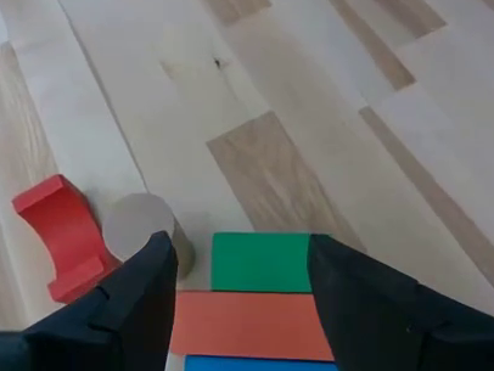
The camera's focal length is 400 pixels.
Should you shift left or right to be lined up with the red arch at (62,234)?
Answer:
left
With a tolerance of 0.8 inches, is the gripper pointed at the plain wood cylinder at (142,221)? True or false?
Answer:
false
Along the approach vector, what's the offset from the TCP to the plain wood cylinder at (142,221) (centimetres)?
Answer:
5.1 centimetres
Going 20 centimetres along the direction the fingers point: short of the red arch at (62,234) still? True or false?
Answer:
false
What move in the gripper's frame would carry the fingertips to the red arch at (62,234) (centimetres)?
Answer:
left 8.8 centimetres; down 4.2 centimetres; forward 9.5 centimetres
